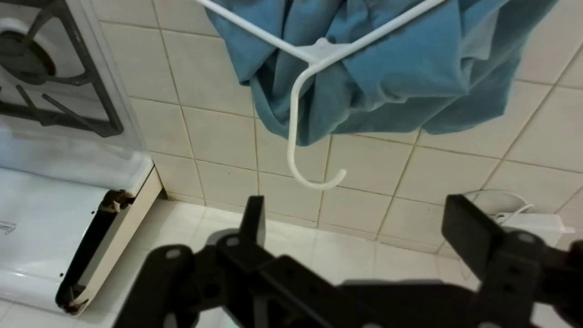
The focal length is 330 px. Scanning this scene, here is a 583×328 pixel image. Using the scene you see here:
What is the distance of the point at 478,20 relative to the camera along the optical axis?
0.704 ft

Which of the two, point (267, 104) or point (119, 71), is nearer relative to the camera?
point (267, 104)

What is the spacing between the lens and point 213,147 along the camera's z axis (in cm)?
54.2

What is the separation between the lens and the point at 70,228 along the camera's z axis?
0.487 meters

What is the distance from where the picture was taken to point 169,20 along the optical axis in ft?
1.293

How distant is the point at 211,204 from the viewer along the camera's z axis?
0.665m

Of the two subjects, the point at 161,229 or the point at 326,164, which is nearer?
the point at 326,164

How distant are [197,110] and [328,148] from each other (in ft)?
0.654

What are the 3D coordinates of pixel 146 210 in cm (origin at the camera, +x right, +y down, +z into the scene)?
(-27.2, 8.3, 62.0)

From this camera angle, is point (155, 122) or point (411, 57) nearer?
point (411, 57)

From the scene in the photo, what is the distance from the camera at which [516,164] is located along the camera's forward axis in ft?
1.429

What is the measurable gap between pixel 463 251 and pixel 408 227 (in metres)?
0.469

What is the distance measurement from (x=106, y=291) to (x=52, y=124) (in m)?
0.301

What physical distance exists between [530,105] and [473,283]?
0.357m

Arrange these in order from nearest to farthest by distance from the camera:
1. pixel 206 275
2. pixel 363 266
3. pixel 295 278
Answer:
pixel 295 278 < pixel 206 275 < pixel 363 266

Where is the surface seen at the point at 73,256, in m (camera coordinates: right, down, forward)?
(-0.308, 0.127, 0.469)

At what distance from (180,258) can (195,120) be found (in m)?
0.429

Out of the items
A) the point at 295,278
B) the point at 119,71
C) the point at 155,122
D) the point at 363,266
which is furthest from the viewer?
the point at 363,266

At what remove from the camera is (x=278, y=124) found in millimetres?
335

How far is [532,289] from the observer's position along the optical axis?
8.5cm

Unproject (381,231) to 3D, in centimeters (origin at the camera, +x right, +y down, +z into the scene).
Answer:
(16.0, 12.0, 61.1)

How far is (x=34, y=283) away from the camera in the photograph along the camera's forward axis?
0.459 meters

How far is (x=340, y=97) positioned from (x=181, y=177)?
42.4 cm
